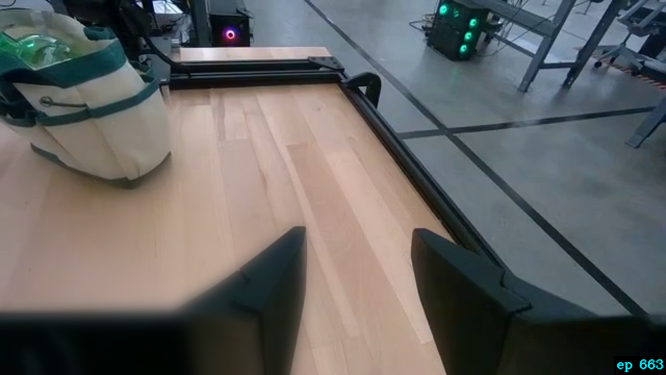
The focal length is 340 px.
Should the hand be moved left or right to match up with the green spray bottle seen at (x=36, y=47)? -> left
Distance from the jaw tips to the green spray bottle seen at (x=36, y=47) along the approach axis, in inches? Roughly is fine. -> about 10 in
